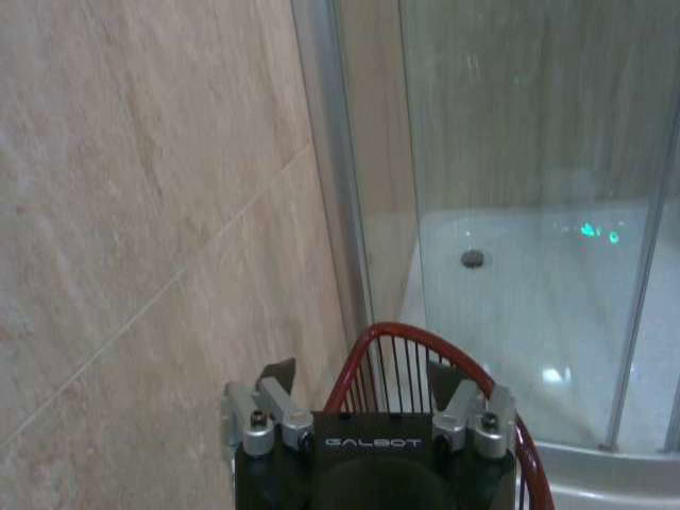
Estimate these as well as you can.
Q1. From the camera, how far is the spot at pixel x=575, y=244?
1: 0.37 m
2: 0.21 m
A1. 1

Q2. Report the point-to-point distance between the spot at pixel x=243, y=422 and the spot at pixel x=640, y=425.
1: 0.88 m
2: 0.51 m
A2. 2

Q3. What's the distance from my viewpoint to the spot at pixel x=431, y=136?
1: 0.21 m
2: 0.11 m
3: 0.39 m
A3. 3

Q4. Could you check which is nearer to the camera, the spot at pixel x=640, y=425 or the spot at pixel x=243, y=422?
1: the spot at pixel x=243, y=422
2: the spot at pixel x=640, y=425
A4. 1

Q5. what's the real distance the spot at pixel x=615, y=264 to the spot at pixel x=319, y=95
1: 0.34 m
2: 0.70 m
3: 2.89 m
4: 1.42 m
A5. 1

Q6. Quick sanity check: the spot at pixel x=615, y=264 more than 0.89 m out from the camera?
1: Yes
2: No
A6. 2

Q7. Need depth of the spot at pixel x=384, y=95 from the camera.
1: 1.41 m
2: 0.91 m
3: 0.38 m
4: 0.59 m
A7. 3

Q8. The spot at pixel x=431, y=136 and the spot at pixel x=384, y=95: distance?
1: 0.06 m
2: 0.04 m
A8. 1

